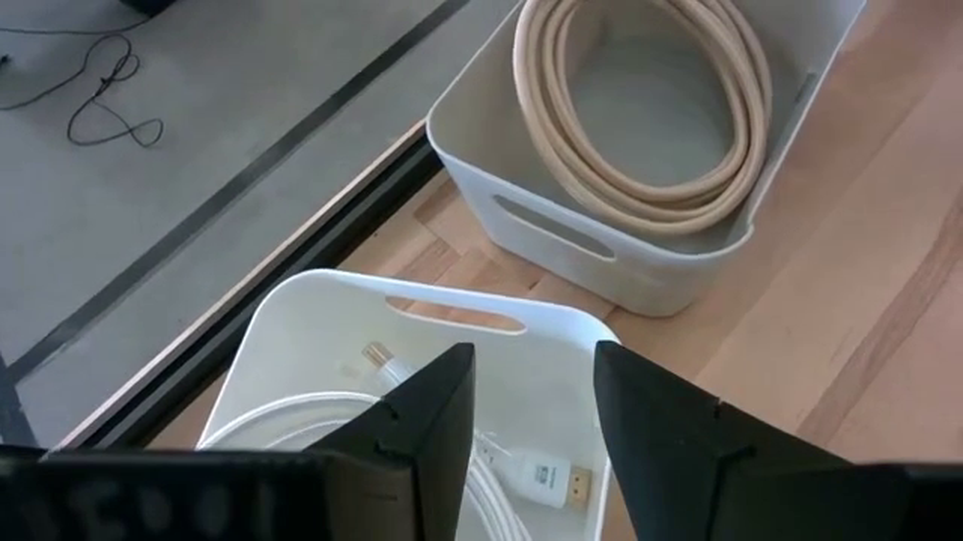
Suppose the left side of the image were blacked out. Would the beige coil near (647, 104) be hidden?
no
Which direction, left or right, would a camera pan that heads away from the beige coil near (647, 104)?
left
